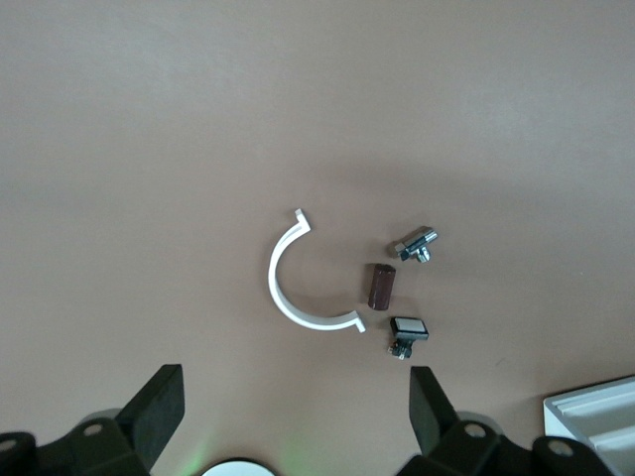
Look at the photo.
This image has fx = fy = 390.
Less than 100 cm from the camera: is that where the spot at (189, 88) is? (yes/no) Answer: yes
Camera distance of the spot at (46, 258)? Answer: approximately 50.7 cm
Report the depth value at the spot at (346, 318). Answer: approximately 55.5 cm
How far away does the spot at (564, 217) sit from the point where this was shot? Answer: approximately 54.3 cm
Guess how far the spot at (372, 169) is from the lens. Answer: approximately 50.1 cm
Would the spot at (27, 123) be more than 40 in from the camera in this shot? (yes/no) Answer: no
